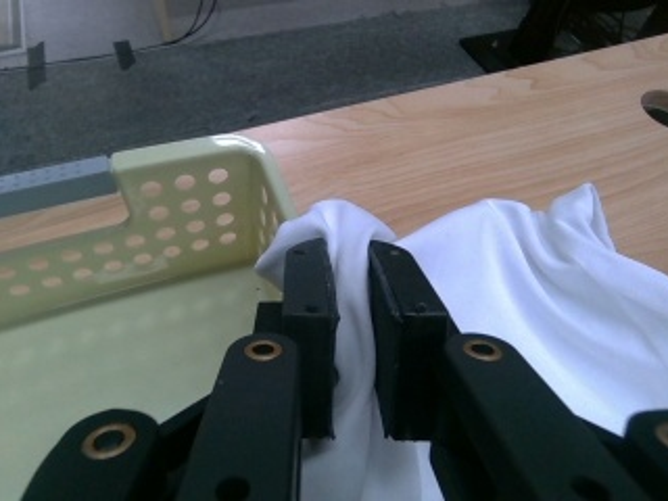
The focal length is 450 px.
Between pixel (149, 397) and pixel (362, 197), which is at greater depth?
Pixel (362, 197).
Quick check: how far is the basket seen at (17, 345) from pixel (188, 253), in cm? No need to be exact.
10cm.
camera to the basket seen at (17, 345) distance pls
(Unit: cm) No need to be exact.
22cm.
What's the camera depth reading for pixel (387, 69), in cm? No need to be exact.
144cm.
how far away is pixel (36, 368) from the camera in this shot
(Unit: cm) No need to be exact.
21cm.
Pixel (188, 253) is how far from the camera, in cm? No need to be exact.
24cm.
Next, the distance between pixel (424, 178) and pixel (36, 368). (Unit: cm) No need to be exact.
25cm.
